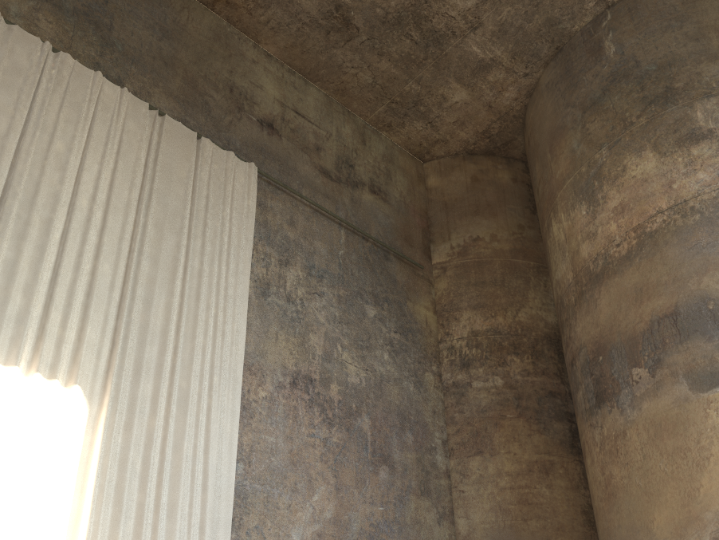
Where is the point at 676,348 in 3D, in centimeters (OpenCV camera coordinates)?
(379, 94, 839)

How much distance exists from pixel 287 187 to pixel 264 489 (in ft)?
15.5

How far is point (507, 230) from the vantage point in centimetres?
1313

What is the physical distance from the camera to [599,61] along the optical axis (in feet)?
37.6

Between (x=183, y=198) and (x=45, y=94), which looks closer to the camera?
(x=45, y=94)

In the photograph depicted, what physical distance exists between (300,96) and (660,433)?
7.88 m

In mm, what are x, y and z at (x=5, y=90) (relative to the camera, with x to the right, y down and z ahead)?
(-3897, -1951, 7972)

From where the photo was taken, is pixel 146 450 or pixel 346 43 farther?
pixel 346 43

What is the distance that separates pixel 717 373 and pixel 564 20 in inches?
261

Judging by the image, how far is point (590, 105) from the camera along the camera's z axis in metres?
11.3

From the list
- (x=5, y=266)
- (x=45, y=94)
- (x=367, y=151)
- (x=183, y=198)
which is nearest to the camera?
(x=5, y=266)

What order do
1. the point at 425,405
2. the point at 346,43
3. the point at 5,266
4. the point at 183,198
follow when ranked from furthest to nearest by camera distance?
the point at 346,43 > the point at 425,405 > the point at 183,198 > the point at 5,266

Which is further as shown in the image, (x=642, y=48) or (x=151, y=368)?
(x=642, y=48)

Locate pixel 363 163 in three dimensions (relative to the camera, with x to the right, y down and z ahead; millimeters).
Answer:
(74, -1873, 12841)

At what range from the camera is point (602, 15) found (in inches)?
468

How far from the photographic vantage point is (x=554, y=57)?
41.1 ft

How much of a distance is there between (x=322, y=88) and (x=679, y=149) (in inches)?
240

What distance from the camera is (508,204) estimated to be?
13549mm

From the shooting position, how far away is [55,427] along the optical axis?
649 cm

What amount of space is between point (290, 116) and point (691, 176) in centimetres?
612

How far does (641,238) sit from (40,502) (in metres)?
7.82

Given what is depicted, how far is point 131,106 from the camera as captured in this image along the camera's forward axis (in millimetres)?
9198

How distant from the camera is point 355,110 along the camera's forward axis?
43.8ft
